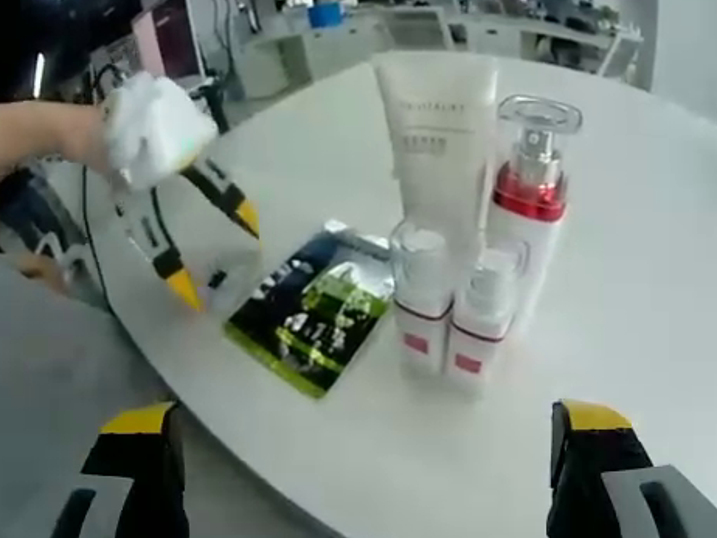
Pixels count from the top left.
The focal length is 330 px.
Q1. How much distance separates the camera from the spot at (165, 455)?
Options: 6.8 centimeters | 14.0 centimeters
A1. 6.8 centimeters

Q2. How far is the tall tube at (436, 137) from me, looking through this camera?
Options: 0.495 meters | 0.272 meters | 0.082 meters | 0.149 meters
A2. 0.149 meters

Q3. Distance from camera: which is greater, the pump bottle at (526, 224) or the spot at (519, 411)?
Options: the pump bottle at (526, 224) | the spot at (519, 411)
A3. the spot at (519, 411)

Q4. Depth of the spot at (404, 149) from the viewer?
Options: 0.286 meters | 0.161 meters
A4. 0.161 meters

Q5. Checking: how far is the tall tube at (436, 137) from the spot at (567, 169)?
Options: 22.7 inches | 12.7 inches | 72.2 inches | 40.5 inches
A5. 12.7 inches

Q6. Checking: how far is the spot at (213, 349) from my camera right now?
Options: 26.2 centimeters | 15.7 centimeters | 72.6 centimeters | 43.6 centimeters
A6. 26.2 centimeters

